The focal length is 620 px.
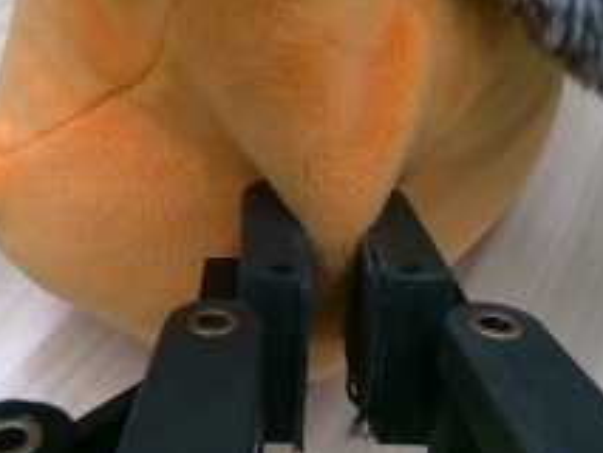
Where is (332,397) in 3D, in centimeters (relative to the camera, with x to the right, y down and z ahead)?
(0.7, 4.1, 15.1)

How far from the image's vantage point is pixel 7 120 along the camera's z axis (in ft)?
0.358

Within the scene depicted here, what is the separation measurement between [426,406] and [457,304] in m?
0.015

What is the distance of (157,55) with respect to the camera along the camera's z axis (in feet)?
0.358

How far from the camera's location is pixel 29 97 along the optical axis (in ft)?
0.358

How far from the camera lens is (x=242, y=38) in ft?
0.268

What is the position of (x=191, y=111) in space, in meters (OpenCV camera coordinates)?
(-0.019, -0.019, 0.101)

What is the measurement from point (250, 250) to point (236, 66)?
25mm

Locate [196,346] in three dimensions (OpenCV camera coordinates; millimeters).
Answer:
(-12, 13, 68)

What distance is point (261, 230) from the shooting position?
8.7 centimetres

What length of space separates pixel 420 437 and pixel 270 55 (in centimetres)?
5.5

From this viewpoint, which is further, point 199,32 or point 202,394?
point 199,32

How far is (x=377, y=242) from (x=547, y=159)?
0.465 ft

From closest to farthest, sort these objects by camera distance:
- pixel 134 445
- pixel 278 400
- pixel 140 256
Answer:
pixel 134 445, pixel 278 400, pixel 140 256

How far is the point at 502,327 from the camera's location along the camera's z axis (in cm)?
7.5

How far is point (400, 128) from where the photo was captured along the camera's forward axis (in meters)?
0.089

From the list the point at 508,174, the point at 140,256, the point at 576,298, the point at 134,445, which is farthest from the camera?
the point at 576,298

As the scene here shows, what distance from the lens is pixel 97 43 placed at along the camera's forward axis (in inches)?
4.45

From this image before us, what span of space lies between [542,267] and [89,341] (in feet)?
0.413

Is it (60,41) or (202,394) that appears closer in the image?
(202,394)

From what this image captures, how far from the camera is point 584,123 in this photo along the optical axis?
0.221m

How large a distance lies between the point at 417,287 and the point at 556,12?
5.0 centimetres

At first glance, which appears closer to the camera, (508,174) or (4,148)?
(4,148)
